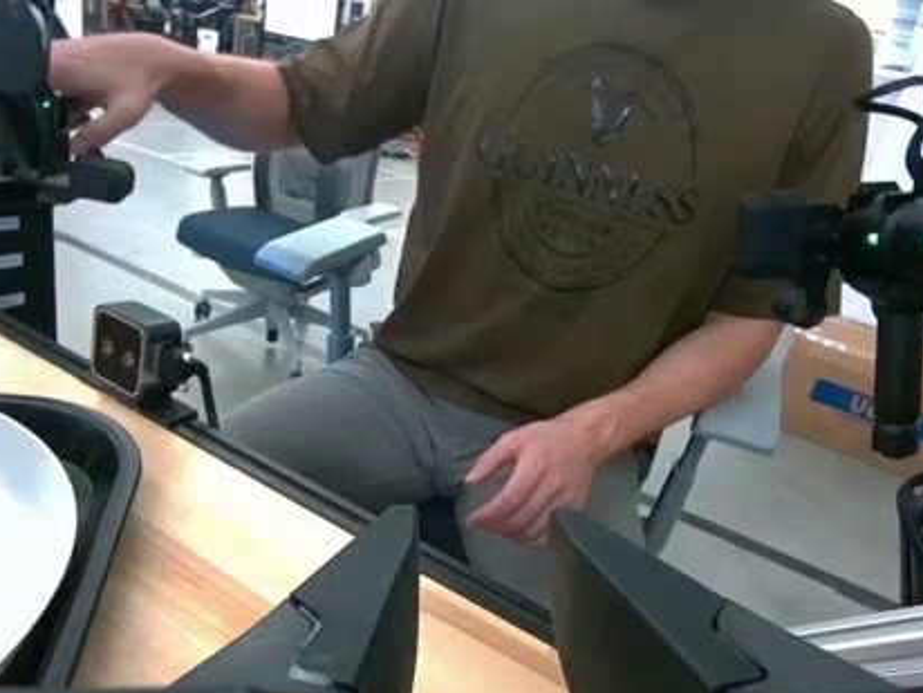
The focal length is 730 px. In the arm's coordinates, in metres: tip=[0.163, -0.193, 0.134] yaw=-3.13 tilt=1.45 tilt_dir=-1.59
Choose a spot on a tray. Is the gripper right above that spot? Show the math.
Tray: at (90, 445)
Where the gripper would land: below the picture
Offset right in the picture ≈ -0.147 m
Offset up in the picture ≈ 0.223 m
Picture right, in the arm's axes = (cos(yaw), sin(yaw)) = (cos(-3.13), sin(-3.13)) = (-1.000, -0.012)
Picture up, in the arm's axes = (-sin(yaw), cos(yaw)) = (0.012, -1.000)
Move = offset right * picture right + offset up * picture up = -0.147 * (-1.000, -0.012) + 0.223 * (0.012, -1.000) = (0.150, -0.221) m
New position = tip + move = (0.163, -0.193) + (0.150, -0.221) = (0.313, -0.414) m
Length of the move = sqrt(0.150^2 + (-0.221)^2) = 0.267 m
Lined up (within 0.02 m)? 0.267 >= 0.02, so no
